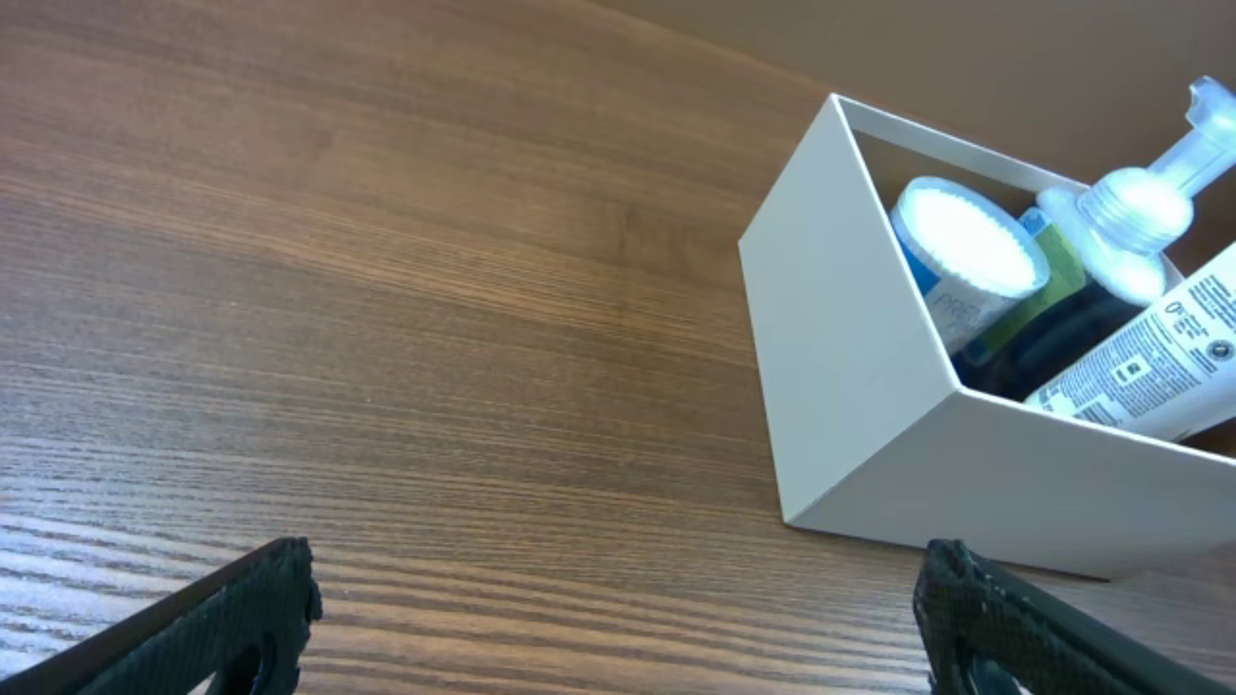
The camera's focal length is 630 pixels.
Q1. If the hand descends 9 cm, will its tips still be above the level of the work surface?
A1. yep

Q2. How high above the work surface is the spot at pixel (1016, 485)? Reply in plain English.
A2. It's 6.2 cm up.

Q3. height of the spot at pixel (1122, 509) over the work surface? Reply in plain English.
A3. Its height is 6.0 cm.

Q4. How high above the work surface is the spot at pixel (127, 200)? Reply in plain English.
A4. Its height is 0.0 cm.

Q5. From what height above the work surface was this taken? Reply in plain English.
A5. It's 21.6 cm up.

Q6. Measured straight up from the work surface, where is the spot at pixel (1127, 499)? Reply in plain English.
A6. Its height is 6.8 cm.

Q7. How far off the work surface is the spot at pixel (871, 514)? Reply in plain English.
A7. Its height is 2.3 cm.

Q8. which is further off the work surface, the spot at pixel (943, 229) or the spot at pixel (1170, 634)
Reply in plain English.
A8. The spot at pixel (943, 229) is higher.

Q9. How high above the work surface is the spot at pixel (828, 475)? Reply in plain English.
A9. It's 3.5 cm up.

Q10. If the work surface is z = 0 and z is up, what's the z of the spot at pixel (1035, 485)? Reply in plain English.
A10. Its height is 6.4 cm.

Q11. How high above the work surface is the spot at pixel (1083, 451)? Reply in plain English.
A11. It's 9.0 cm up.

